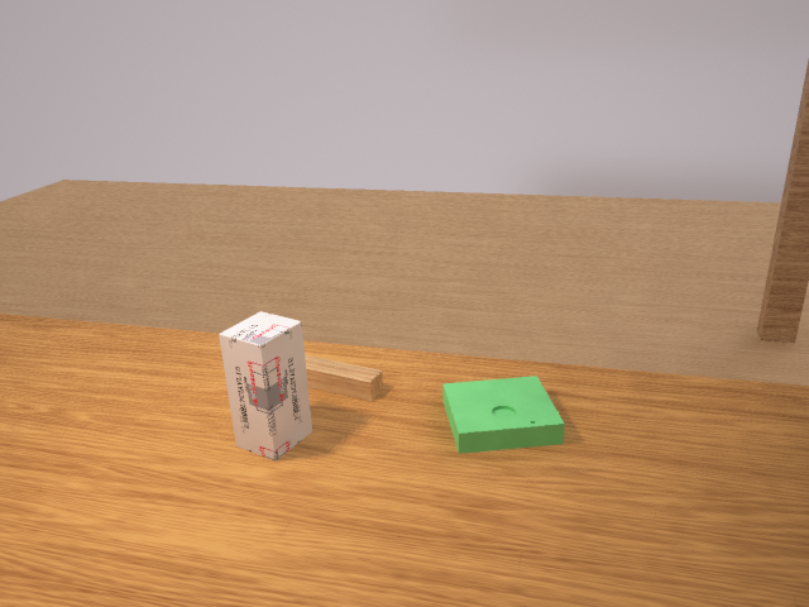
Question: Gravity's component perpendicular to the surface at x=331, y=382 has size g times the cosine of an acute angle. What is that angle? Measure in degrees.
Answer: 90

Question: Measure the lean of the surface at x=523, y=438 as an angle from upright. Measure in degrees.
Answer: 0

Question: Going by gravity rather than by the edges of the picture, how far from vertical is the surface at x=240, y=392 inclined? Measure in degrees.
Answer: 0

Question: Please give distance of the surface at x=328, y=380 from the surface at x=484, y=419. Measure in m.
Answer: 0.217

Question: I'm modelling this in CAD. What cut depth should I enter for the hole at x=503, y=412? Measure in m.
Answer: 0.004

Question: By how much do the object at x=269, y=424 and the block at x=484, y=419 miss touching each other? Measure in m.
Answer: 0.159

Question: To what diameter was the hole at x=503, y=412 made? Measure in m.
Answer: 0.027

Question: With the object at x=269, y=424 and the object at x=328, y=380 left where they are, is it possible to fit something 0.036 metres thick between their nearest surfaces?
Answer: Yes

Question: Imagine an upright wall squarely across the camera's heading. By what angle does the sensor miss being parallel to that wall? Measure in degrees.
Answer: 24

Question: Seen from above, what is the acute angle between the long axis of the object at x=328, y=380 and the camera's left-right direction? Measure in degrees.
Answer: 25

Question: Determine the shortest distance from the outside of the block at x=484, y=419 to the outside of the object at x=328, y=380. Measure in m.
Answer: 0.082

